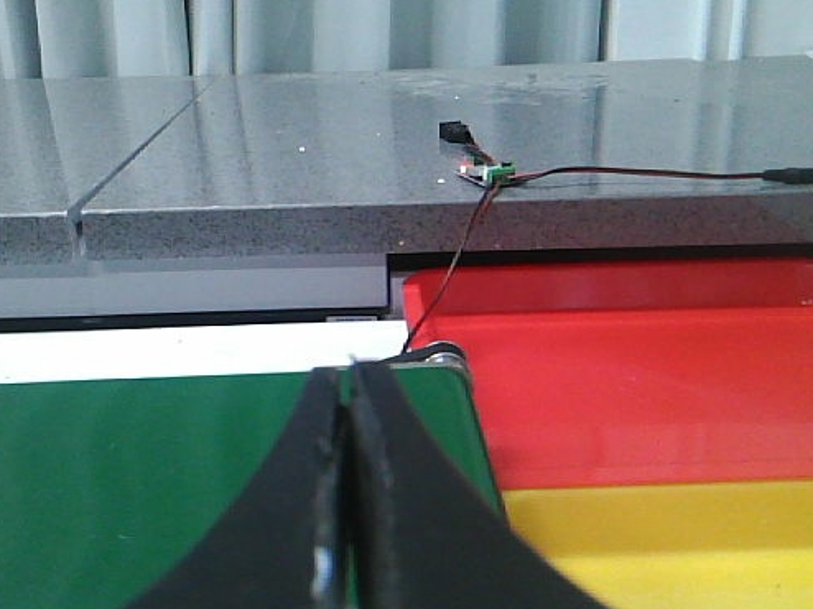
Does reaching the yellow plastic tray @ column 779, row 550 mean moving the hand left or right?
right
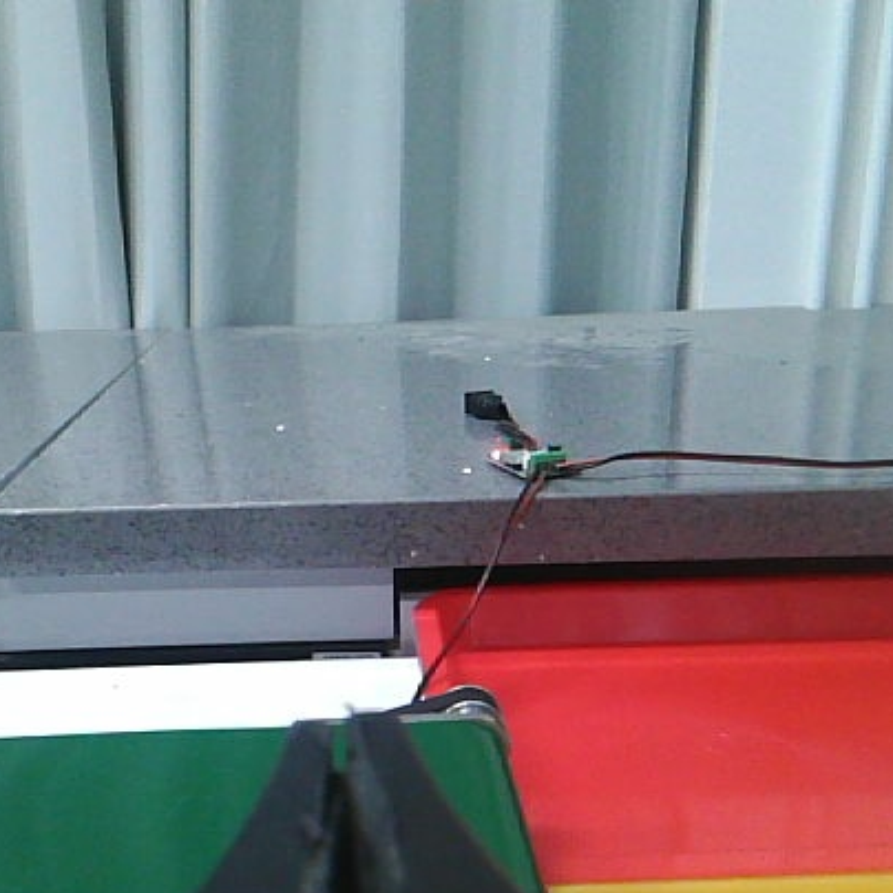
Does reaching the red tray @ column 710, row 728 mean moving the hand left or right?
right
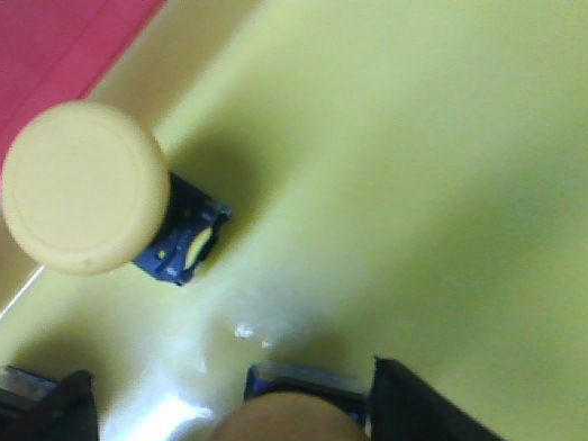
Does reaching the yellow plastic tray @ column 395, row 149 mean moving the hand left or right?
right
